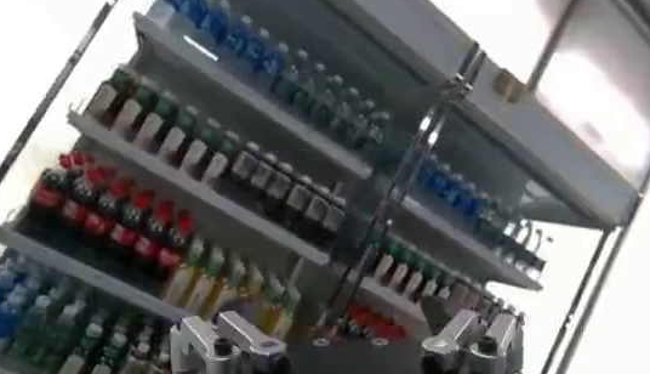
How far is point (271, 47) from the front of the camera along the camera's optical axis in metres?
1.35

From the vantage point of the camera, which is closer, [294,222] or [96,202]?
[96,202]

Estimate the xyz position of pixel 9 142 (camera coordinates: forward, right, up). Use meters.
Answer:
(1.532, -1.229, 0.172)

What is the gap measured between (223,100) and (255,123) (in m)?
0.14

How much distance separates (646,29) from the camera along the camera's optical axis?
2771 mm

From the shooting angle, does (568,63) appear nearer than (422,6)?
No

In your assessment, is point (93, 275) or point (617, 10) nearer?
point (93, 275)

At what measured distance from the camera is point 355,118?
144.4 centimetres

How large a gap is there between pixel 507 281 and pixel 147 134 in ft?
5.26

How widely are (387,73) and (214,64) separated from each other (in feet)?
2.01

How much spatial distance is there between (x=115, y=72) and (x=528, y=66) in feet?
7.31

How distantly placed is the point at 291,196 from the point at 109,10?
733 mm

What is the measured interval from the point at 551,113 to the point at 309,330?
1.21m

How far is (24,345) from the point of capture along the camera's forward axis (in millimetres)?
1037

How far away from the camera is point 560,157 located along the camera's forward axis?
157.4cm

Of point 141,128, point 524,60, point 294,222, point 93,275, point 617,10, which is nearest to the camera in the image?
point 93,275

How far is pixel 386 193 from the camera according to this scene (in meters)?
1.29

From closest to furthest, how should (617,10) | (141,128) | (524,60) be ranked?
1. (141,128)
2. (524,60)
3. (617,10)

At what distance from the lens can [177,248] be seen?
119.8cm

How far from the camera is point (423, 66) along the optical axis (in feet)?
4.39

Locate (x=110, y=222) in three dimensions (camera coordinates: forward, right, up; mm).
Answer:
(1129, -614, -103)

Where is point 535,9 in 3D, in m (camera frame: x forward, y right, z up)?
(2.411, 1.239, 1.045)

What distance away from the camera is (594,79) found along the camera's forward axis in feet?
8.58
